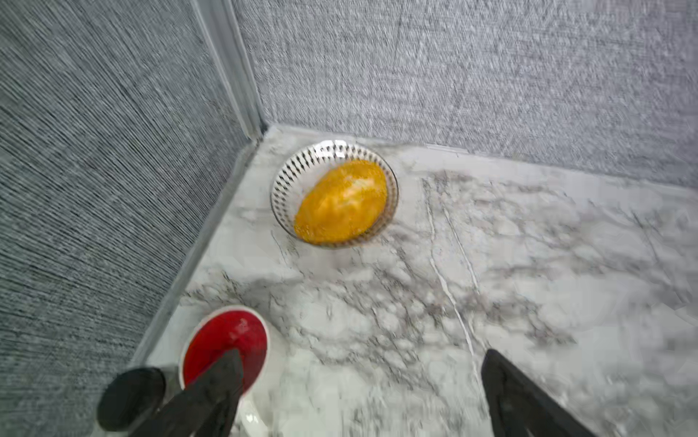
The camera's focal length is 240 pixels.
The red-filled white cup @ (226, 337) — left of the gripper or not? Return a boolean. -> True
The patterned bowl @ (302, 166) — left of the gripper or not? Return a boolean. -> True
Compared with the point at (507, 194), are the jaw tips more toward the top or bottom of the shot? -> Bottom
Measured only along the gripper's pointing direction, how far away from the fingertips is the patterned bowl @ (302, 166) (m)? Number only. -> 0.368
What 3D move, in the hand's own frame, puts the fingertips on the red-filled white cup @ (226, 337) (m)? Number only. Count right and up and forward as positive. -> [-0.136, -0.128, 0.116]
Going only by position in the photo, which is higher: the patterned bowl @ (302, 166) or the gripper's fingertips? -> The patterned bowl @ (302, 166)
